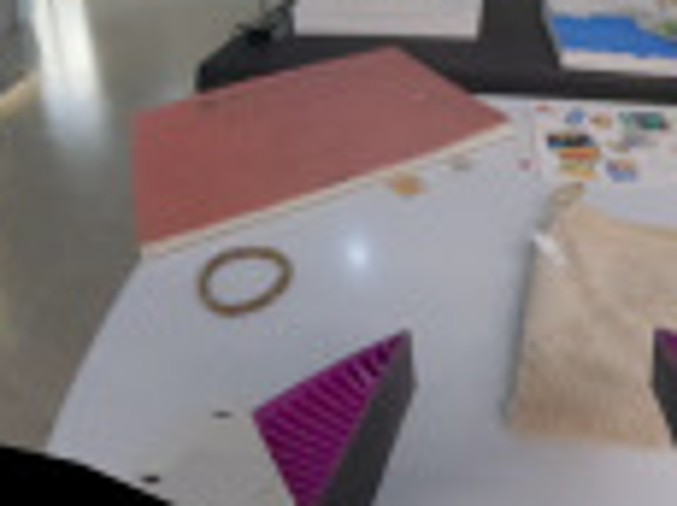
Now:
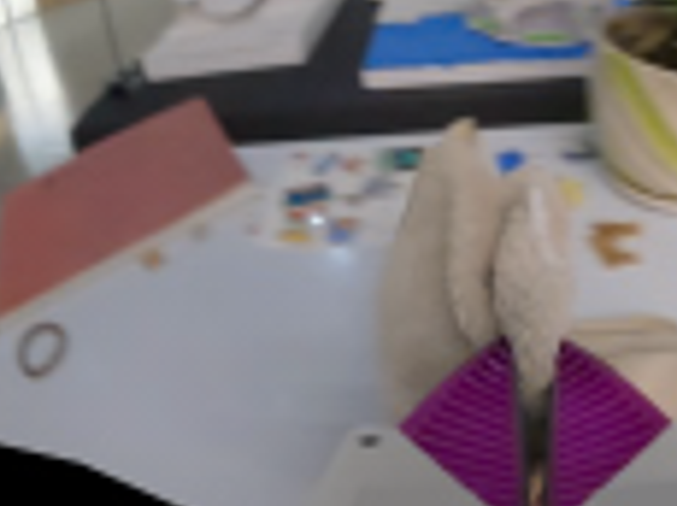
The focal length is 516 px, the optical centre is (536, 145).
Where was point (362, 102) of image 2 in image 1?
[563, 77]
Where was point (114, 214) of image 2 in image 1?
[334, 137]
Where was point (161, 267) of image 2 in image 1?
[420, 194]
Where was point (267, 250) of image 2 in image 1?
[552, 181]
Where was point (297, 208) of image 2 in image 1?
[564, 150]
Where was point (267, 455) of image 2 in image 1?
[641, 357]
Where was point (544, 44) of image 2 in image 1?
out of view
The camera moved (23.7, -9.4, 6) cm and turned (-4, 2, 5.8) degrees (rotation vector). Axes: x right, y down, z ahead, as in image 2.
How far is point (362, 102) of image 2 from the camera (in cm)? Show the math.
Match in image 1: (563, 77)
Lens distortion: too large to triangulate
Depth by eye ≈ 67.0 cm
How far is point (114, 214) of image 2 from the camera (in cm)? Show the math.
Match in image 1: (334, 137)
Lens distortion: too large to triangulate
Depth by eye ≈ 40.3 cm
